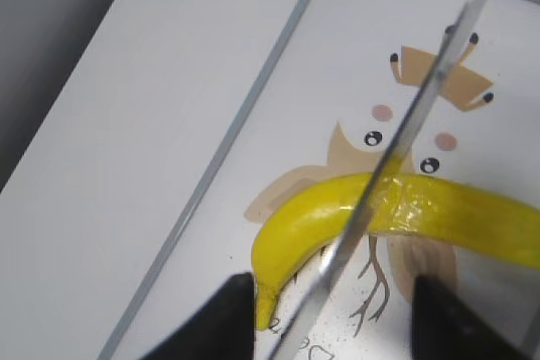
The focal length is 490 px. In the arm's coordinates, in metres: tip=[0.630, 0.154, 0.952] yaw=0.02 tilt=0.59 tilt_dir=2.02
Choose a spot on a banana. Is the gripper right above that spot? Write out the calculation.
Banana: pixel (487, 222)
Spot straight below the gripper: (412, 290)
Offset right in the picture ≈ 0.043 m
Offset up in the picture ≈ 0.037 m
Picture right, in the arm's axes = (cos(yaw), sin(yaw)) = (cos(0.02), sin(0.02)) = (1.000, 0.020)
Picture up, in the arm's axes = (-sin(yaw), cos(yaw)) = (-0.020, 1.000)
Move = offset right * picture right + offset up * picture up = 0.043 * (1.000, 0.020) + 0.037 * (-0.020, 1.000) = (0.042, 0.038) m
New position = tip + move = (0.630, 0.154) + (0.042, 0.038) = (0.672, 0.192) m
Length of the move = sqrt(0.042^2 + 0.038^2) = 0.057 m
Lined up (within 0.02 m)? 0.057 >= 0.02, so no
